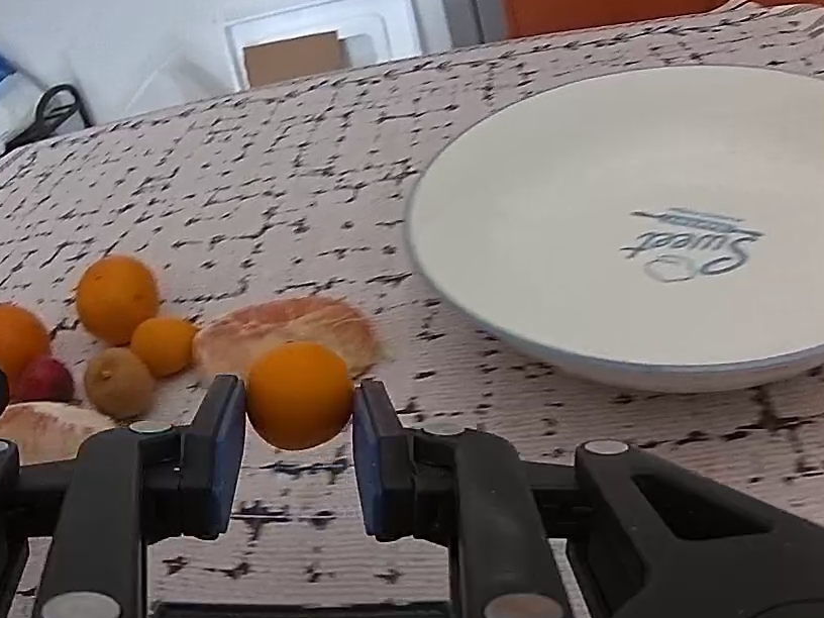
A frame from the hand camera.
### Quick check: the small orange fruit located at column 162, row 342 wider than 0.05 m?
no

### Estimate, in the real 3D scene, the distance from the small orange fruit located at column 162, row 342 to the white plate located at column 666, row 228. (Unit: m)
0.203 m

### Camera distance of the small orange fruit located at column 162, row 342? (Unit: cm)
28.7 cm

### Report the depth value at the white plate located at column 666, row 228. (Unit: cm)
27.2 cm

